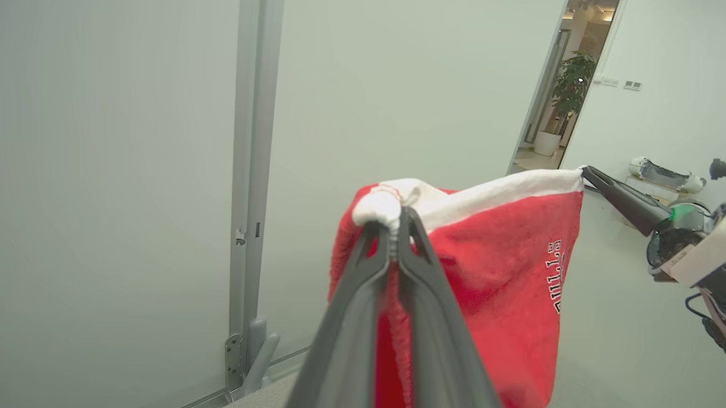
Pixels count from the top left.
- Can you tell me which is farther away, the doorway at 590,31 or the pale wall at 93,137?
= doorway
- The potted plant at 567,95 and pixel 486,11: which of them is farther from the lens?
= potted plant at 567,95
- 2 m: is pixel 443,180 farther than that from the camera? Answer yes or no.
= No
- Camera distance of pixel 617,276 (m)? Roughly is fine. Just the number.
= 1.72
- How far off is pixel 681,95 from whoever took this picture (m)? Roughly is fine. Just the number.
= 2.58
- What is the depth value of pixel 90,222 (m)? Roughly is fine. Just the number.
= 0.49
